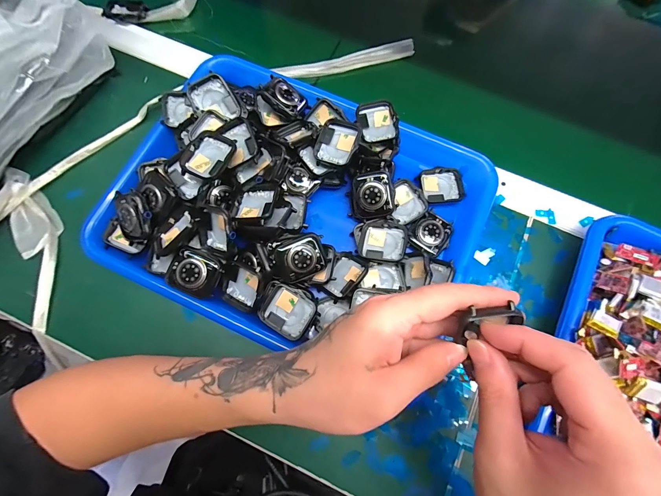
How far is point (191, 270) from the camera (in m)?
0.251
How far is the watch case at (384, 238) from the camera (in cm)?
28.6
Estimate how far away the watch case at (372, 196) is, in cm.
28.8
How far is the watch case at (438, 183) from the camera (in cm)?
31.0
